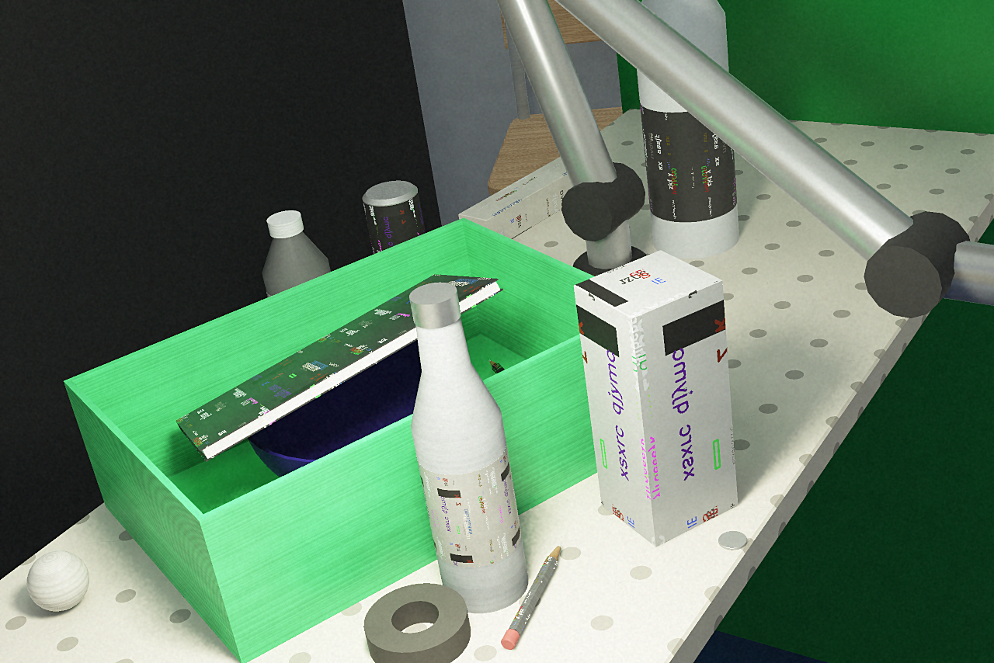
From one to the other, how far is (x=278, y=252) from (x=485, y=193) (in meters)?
2.436

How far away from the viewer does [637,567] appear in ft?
3.094

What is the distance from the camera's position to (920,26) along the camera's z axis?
151.8cm

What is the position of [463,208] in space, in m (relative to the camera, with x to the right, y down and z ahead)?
(-0.090, -0.330, 3.624)

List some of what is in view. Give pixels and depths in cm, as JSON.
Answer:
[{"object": "box", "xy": [523, 201], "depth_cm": 146.2}, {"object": "pencil", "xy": [530, 600], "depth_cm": 91.4}]

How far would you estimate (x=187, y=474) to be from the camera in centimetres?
112.8

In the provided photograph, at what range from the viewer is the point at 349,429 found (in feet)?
3.722

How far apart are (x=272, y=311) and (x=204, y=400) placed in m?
0.093

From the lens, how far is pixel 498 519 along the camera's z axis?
2.935 feet

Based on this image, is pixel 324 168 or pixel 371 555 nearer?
pixel 371 555

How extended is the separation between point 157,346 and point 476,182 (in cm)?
254.1

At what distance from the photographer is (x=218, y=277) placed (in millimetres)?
1696

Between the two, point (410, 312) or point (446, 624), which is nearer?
point (446, 624)

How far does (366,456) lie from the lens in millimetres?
916

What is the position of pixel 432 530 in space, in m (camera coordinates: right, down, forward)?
(-0.043, 0.134, 0.912)

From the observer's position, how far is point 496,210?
4.734 feet

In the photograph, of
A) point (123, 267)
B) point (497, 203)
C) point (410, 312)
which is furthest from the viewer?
point (123, 267)

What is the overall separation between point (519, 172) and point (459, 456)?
75.75 inches
